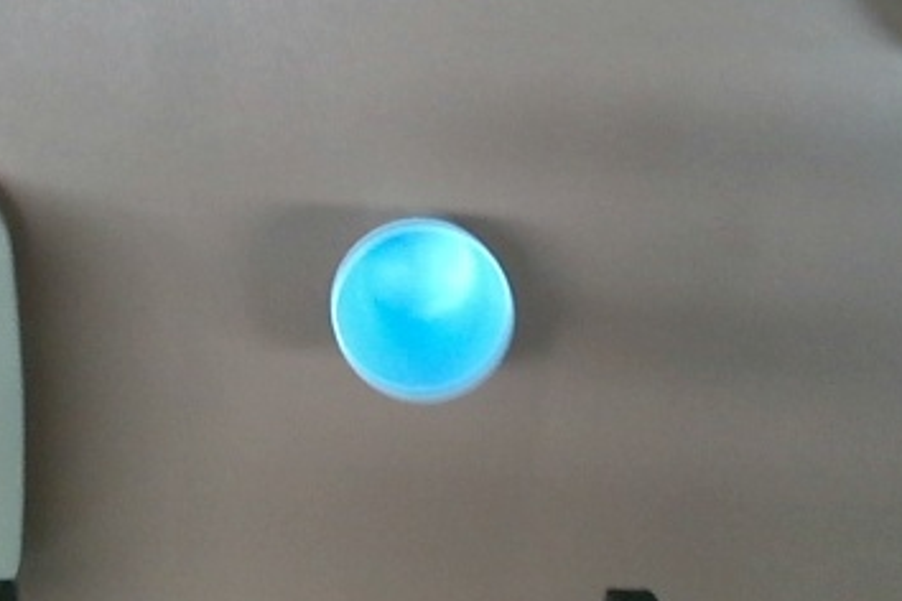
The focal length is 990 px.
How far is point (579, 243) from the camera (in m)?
0.49
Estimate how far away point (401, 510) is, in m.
0.53
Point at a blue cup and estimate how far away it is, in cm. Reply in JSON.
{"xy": [421, 294], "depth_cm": 49.6}
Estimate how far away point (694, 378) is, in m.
0.51
